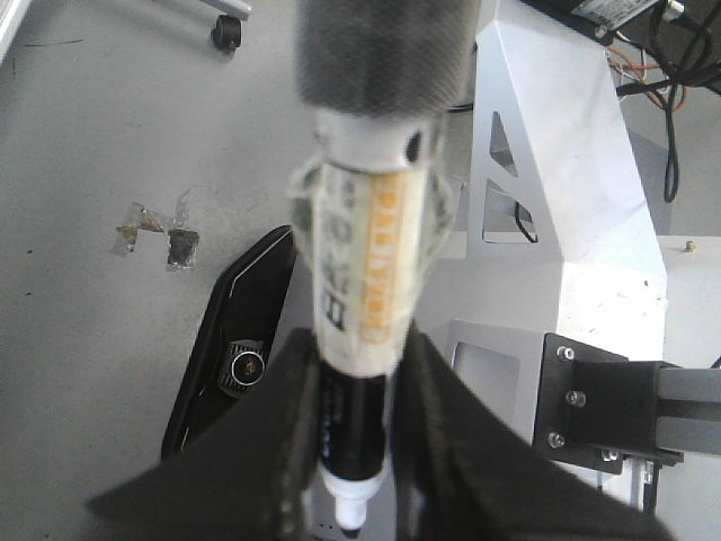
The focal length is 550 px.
Operator: How far from the camera would you say pixel (50, 300) is? A rough figure will do.
Robot: approx. 89 centimeters
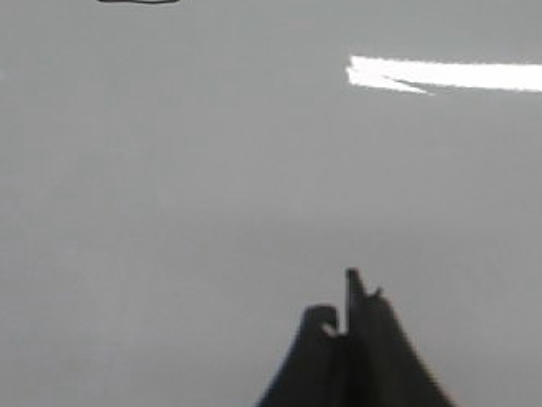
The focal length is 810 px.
Operator: How far from the camera would you say pixel (38, 185) is? A rough figure will do.
Robot: approx. 38 centimeters
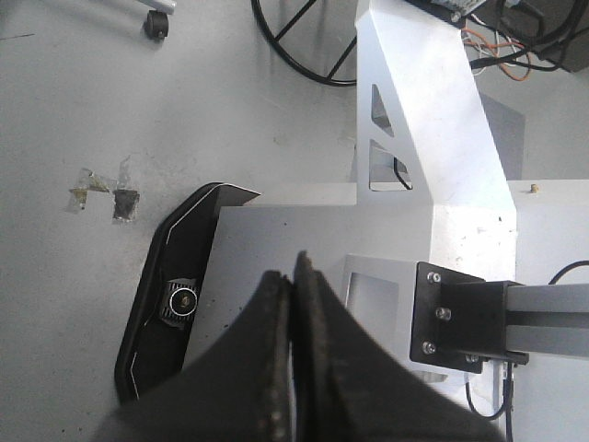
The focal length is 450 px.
Operator: How far from the camera would you say pixel (511, 263) is? A rough figure will do.
Robot: approx. 51 centimeters
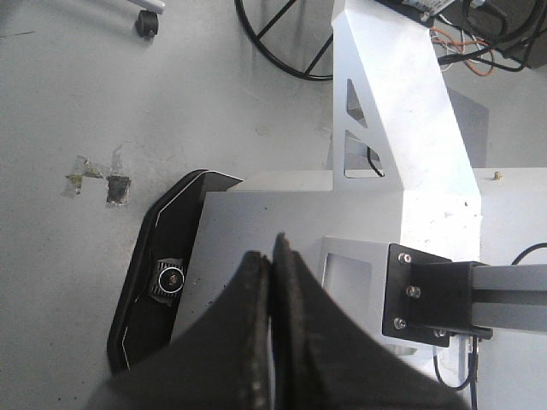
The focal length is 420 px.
Operator: How far from the camera would you say pixel (191, 219) is? A rough figure will do.
Robot: approx. 92 centimeters
